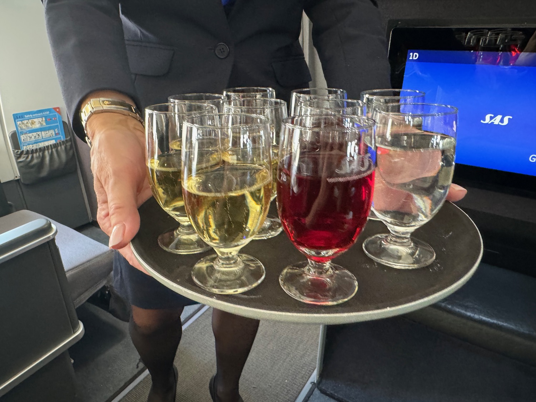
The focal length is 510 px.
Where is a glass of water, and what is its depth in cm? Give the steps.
Location: (411, 179)
Edge pixels: (395, 267), (422, 103)
Apparent size = √((422 − 395)² + (267 − 103)²) = 166 px
Real size ≈ 13.6 cm
Depth = focal length × real size ÷ apparent size = 510 × 13.6 ÷ 166 = 41.8 cm
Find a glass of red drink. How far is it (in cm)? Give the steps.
Location: (323, 200)
Edge pixels: (317, 303), (328, 117)
Apparent size = √((328 − 317)² + (303 − 117)²) = 186 px
Real size ≈ 13.7 cm
Depth = focal length × real size ÷ apparent size = 510 × 13.7 ÷ 186 = 37.6 cm
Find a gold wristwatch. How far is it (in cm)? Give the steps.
Location: (107, 108)
Edge pixels: (80, 114), (135, 107)
Apparent size = √((135 − 80)² + (114 − 107)²) = 55 px
Real size ≈ 5.7 cm
Depth = focal length × real size ÷ apparent size = 510 × 5.7 ÷ 55 = 52.9 cm
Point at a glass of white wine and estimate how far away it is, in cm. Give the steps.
Location: (227, 195)
Edge pixels: (226, 115), (227, 293)
Apparent size = √((227 − 226)² + (293 − 115)²) = 178 px
Real size ≈ 13.7 cm
Depth = focal length × real size ÷ apparent size = 510 × 13.7 ÷ 178 = 39.3 cm
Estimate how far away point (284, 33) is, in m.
0.694
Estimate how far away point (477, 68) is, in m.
0.764
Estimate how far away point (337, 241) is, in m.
0.382
